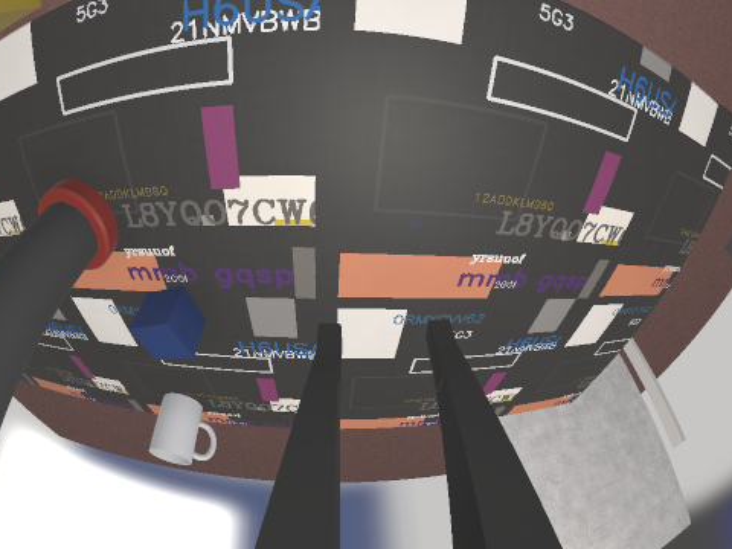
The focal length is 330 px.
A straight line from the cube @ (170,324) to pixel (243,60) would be 21.8 cm long.
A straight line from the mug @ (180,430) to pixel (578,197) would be 55.5 cm long.
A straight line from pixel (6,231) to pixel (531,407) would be 84.9 cm long.
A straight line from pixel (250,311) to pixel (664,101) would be 45.5 cm long.
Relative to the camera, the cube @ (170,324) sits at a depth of 24.9 cm.
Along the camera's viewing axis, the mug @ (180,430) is 37.8 cm out.
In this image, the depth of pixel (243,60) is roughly 16.6 cm.
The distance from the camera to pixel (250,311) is 31.0 cm.
